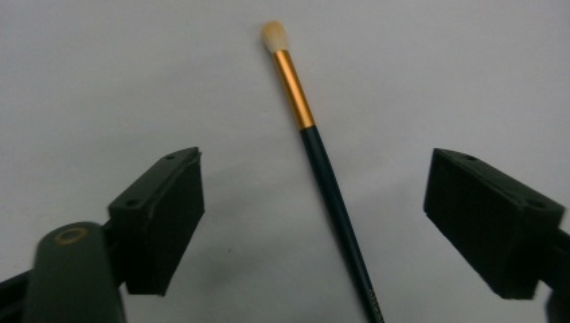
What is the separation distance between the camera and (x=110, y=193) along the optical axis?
0.400 feet

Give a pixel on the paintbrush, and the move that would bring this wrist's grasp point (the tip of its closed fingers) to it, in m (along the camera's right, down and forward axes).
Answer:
[321,158], offset (0.006, -0.003, 0.015)

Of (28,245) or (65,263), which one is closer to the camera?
(65,263)

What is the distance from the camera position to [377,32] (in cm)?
14.1

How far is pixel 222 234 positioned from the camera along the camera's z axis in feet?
0.411

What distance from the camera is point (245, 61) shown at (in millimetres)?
133

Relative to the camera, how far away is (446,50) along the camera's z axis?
0.144 metres

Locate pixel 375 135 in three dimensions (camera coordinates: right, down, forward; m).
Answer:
(0.043, -0.012, 0.137)

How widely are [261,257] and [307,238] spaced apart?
22 mm

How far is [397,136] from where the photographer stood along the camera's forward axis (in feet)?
0.453

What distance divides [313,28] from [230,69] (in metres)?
0.044

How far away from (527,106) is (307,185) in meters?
0.120

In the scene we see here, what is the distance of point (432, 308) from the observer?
133 mm

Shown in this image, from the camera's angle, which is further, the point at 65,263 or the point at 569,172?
the point at 569,172

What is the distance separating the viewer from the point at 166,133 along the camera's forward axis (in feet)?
0.416

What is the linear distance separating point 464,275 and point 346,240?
62 millimetres

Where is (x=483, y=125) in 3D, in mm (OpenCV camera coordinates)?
(98, -18, 143)
